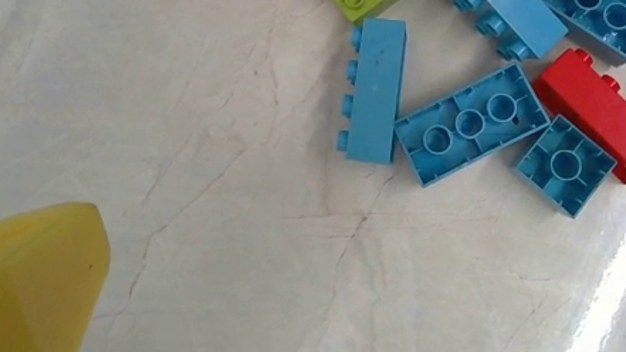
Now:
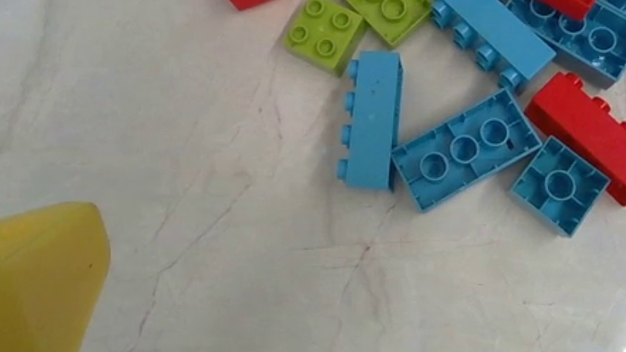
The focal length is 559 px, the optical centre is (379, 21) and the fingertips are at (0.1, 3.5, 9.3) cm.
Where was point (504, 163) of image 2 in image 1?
[510, 140]
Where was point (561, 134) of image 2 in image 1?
[569, 112]
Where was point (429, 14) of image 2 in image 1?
out of view
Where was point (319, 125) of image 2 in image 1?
[317, 91]
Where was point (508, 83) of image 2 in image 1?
[516, 57]
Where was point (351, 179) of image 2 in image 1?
[352, 152]
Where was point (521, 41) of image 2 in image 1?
[532, 14]
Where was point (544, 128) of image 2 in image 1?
[551, 106]
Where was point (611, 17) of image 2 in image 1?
out of view
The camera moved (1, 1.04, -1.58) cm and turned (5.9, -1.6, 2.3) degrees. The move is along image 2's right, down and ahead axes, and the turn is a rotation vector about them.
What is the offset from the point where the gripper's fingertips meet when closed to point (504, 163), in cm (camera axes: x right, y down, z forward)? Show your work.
Same point in image 1: (510, 140)
Lens distortion: small
With the camera's turn undone = (510, 140) rotated by (-5.9, 1.6, -2.3) degrees = (536, 197)
Shift in y = 197 - 163 = 34 px
Pixels from centre = 197 - 21 = 176 px
Depth = (focal length * move down - pixels from centre * move ahead) / shift = (559 * 1.04 - 176 * (-1.58)) / 34 = (581.36 - (-278.08)) / 34 = 859.44 / 34 = 25.3 cm
Right of the camera = (x - centre x) * depth / focal length = (504 - 379) * 25.3 / 559 = 5.7 cm
Down from the camera = (y - centre y) * depth / focal length = (163 - 21) * 25.3 / 559 = 6.4 cm
Offset = (right, down, depth) - fingertips = (5.7, 6.4, 25.3) - (0.1, 3.5, 9.3) = (5.6, 2.9, 16.0) cm
Would closing now pinch that exact spot? no
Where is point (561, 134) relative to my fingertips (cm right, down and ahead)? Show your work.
Same point in image 1: (569, 112)
Lens distortion: small
With the camera's turn undone = (569, 112) rotated by (-5.9, 1.6, -2.3) degrees = (596, 165)
Shift in x = 596 - 561 = 35 px
Pixels from centre = 596 - 379 = 217 px
Depth = (focal length * move right - pixels from centre * move ahead) / shift = (559 * 1 - 217 * (-1.58)) / 35 = (559 - (-342.86)) / 35 = 901.86 / 35 = 25.8 cm
Right of the camera = (x - centre x) * depth / focal length = (561 - 379) * 25.8 / 559 = 8.4 cm
Down from the camera = (y - centre y) * depth / focal length = (134 - 21) * 25.8 / 559 = 5.2 cm
Offset = (right, down, depth) - fingertips = (8.4, 5.2, 25.8) - (0.1, 3.5, 9.3) = (8.3, 1.7, 16.5) cm
Would closing now pinch that exact spot? no
